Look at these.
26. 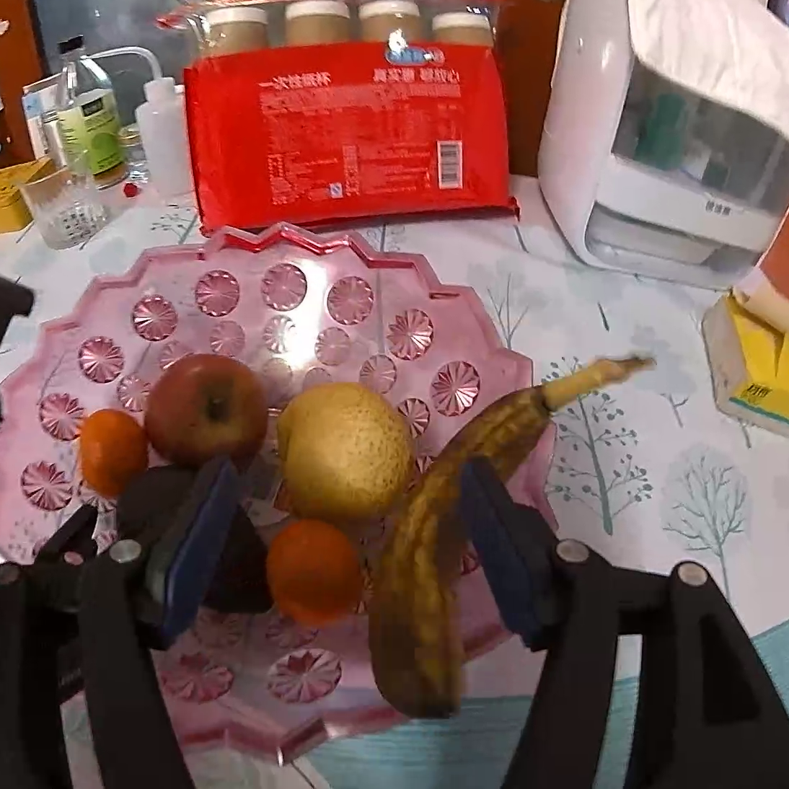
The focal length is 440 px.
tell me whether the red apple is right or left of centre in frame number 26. left
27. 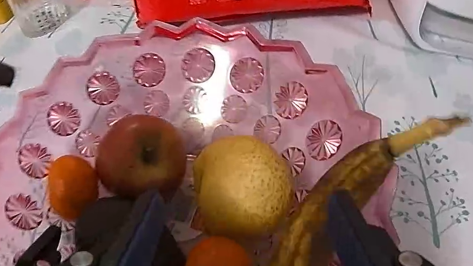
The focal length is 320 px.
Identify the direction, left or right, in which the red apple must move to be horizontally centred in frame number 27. right
